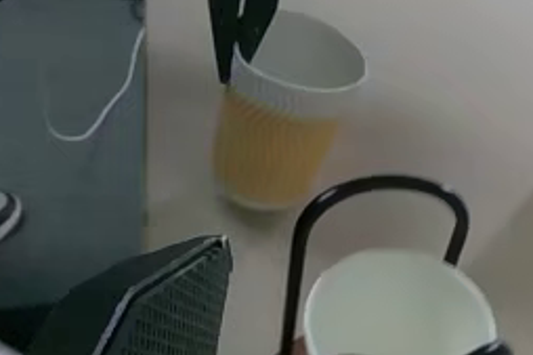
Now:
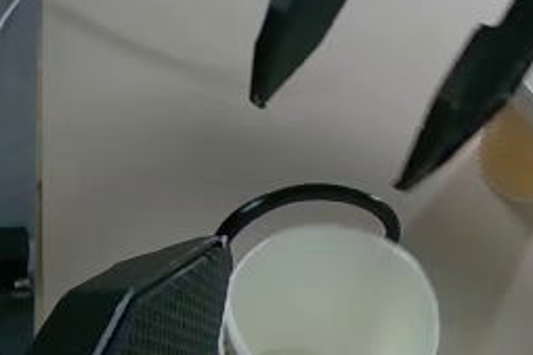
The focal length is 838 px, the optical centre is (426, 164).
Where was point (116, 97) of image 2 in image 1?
[210, 137]
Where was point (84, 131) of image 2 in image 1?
[183, 166]
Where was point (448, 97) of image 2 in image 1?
moved
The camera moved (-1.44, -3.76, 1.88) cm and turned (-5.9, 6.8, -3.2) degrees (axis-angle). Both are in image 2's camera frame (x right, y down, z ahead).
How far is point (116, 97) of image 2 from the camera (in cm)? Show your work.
In image 1: (210, 137)
Lens distortion: small
Corrected for the turn = (210, 137) rotated by (5.9, -6.8, 3.2) degrees = (102, 32)
Disparity in y = 32 − 97 = -65 px
Pixels from centre = 32 − 164 = -132 px
Depth = (focal length × move down − pixels from centre × move ahead) ÷ disparity = (838 × (-3.76) − (-132) × 1.88) ÷ (-65) = (-3150.88 − (-248.16)) ÷ (-65) = -2902.72 ÷ (-65) = 44.7 cm
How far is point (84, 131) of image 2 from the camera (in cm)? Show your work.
In image 1: (183, 166)
Lens distortion: small
Corrected for the turn = (183, 166) rotated by (5.9, -6.8, 3.2) degrees = (72, 60)
Disparity in y = 60 − 131 = -71 px
Pixels from centre = 60 − 164 = -104 px
Depth = (focal length × move down − pixels from centre × move ahead) ÷ disparity = (838 × (-3.76) − (-104) × 1.88) ÷ (-71) = (-3150.88 − (-195.52)) ÷ (-71) = -2955.36 ÷ (-71) = 41.6 cm
